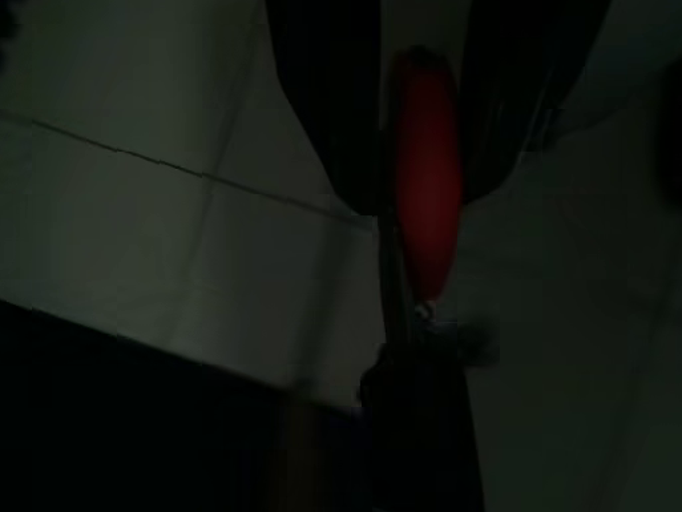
Can you tell how much farther the camera is from the point at column 118, row 193 than from the keys seen at column 423, row 250 (cm)? Format: JSON Answer: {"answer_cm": 56.5}
Distance of the point at column 624, row 404 from the lens (cm)? Format: JSON Answer: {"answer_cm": 60.1}
Where along the depth axis is the point at column 174, row 206, counting from the camera (cm)? Format: JSON Answer: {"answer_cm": 64.6}
How far from the camera would you say the point at column 392, row 129 is (cm)? Format: JSON Answer: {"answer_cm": 8.6}
What depth does the camera see the point at column 408, row 148 at (cm)? Format: JSON Answer: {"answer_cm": 8.3}
Depth reading at the point at column 637, row 318 (cm)? Format: JSON Answer: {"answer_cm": 60.3}
